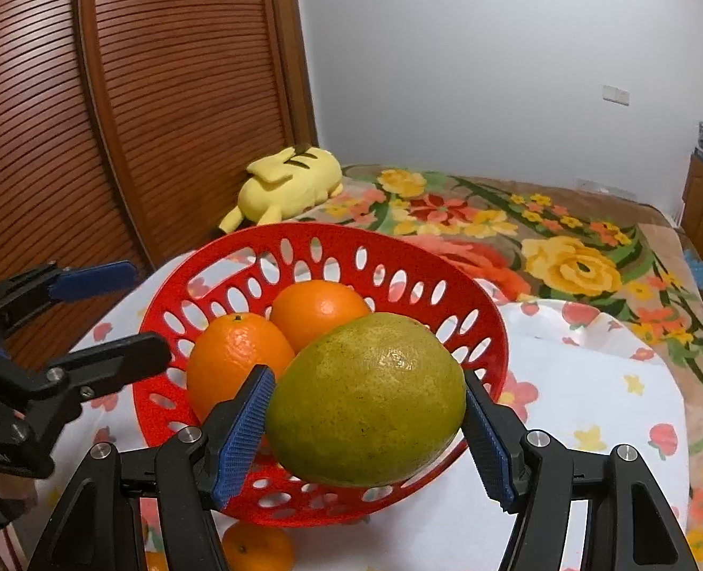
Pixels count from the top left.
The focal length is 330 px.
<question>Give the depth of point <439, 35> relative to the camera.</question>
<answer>Approximately 142.0 cm.</answer>
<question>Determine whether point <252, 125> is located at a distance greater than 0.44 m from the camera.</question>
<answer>Yes</answer>
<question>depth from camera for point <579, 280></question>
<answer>Estimated at 70.9 cm.</answer>
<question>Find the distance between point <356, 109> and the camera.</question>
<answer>It's 197.0 cm away.</answer>
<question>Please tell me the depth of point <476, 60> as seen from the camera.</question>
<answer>About 143.2 cm.</answer>
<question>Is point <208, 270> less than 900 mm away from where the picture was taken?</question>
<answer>Yes</answer>
